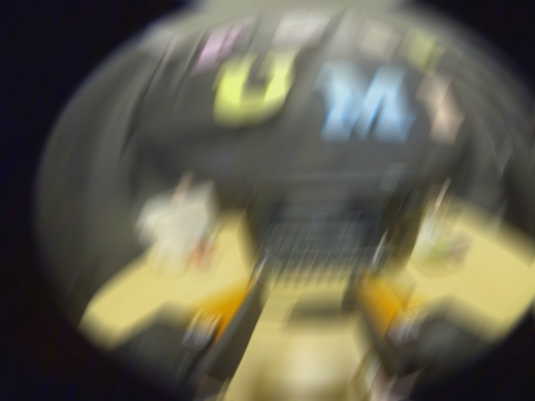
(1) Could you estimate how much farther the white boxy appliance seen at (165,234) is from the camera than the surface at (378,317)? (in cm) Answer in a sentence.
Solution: It's 32.8cm deeper.
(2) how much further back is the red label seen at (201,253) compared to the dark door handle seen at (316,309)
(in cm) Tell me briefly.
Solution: Looks like 16.1cm.
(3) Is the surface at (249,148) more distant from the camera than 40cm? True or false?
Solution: True
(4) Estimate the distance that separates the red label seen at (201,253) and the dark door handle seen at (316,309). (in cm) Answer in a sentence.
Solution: The distance is about 28.4cm.
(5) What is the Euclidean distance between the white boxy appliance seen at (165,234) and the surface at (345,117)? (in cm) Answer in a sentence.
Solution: They're about 71.0cm apart.
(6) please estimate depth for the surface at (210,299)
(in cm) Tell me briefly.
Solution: Roughly 29.9cm from the viewpoint.
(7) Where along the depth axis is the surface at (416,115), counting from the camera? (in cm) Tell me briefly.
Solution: Roughly 45.4cm.
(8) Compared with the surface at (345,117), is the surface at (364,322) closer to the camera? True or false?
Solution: True
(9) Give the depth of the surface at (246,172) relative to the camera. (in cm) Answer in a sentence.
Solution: It's 67.9cm away.
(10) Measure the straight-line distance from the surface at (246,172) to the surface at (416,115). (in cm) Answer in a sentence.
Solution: The distance is about 75.6cm.
